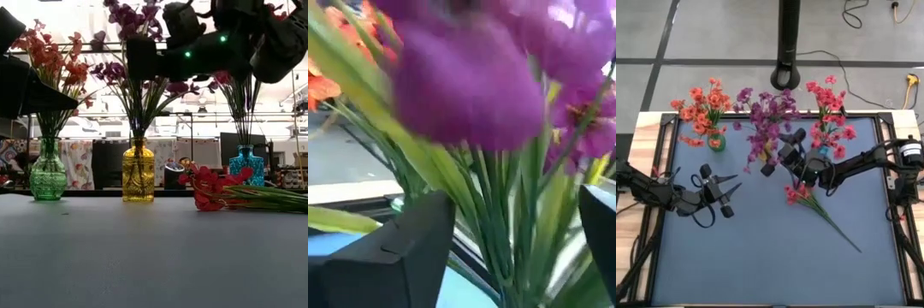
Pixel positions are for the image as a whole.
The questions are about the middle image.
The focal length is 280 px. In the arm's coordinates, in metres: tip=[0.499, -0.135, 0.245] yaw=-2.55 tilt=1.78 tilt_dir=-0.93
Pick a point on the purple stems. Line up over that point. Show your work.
Purple stems: at (517, 213)
Spot straight below the gripper: (525, 199)
Error right in the picture ~ -0.002 m
Error up in the picture ~ -0.002 m
Picture right, in the arm's axes = (cos(yaw), sin(yaw)) = (cos(-2.55), sin(-2.55)) = (-0.830, -0.558)
Picture up, in the arm's axes = (-sin(yaw), cos(yaw)) = (0.558, -0.830)
Move = error right * picture right + error up * picture up = -0.002 * (-0.830, -0.558) + (-0.002) * (0.558, -0.830) = (0.001, 0.003) m
Target = tip + move = (0.499, -0.135) + (0.001, 0.003) = (0.500, -0.132) m
Length of the move = sqrt(0.001**2 + 0.003**2) = 0.003 m
Lined up before the move (within 0.02 m)? 0.003 < 0.02, so yes
